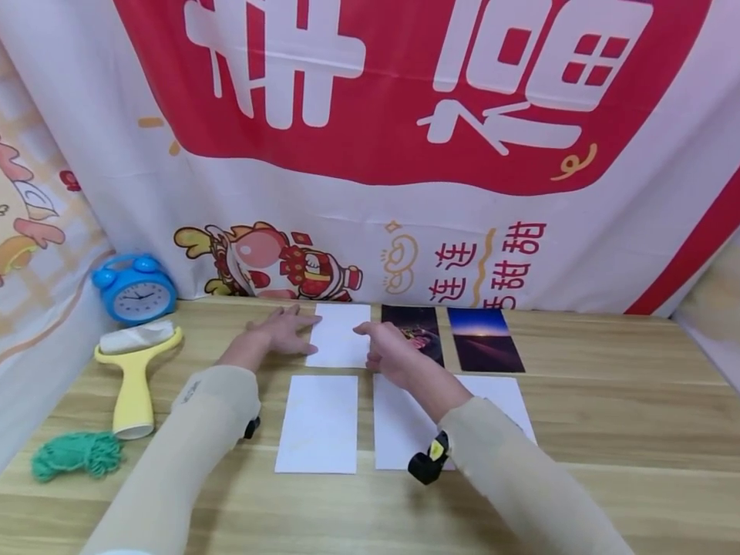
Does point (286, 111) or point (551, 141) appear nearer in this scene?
point (286, 111)

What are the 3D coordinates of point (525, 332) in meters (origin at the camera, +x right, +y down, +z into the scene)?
(0.279, 0.110, 0.671)

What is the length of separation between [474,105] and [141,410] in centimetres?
61.8

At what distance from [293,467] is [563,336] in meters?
0.506

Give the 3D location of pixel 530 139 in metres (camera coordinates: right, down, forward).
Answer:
(0.213, -0.204, 0.497)

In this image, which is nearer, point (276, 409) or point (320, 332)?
point (276, 409)

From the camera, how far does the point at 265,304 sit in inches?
27.75

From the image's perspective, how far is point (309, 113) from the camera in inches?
18.02

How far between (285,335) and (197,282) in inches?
10.82

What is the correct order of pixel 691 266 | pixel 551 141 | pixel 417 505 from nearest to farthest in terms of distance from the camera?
pixel 417 505, pixel 551 141, pixel 691 266

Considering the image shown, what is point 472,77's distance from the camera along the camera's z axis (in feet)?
1.482

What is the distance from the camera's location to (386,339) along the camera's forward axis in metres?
0.462

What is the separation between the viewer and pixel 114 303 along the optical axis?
60.3 cm

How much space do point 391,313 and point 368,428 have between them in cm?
24.3

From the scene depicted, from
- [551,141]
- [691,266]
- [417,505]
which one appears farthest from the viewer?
[691,266]

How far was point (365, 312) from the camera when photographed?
69.6cm

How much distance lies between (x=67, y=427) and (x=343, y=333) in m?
0.415

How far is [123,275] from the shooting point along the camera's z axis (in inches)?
23.75

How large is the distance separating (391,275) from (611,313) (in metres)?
0.432

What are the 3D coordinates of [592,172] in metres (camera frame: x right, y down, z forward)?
(0.315, -0.165, 0.534)

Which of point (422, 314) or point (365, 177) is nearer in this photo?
point (365, 177)

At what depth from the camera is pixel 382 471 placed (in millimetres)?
463

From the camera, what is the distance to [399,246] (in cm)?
61.7
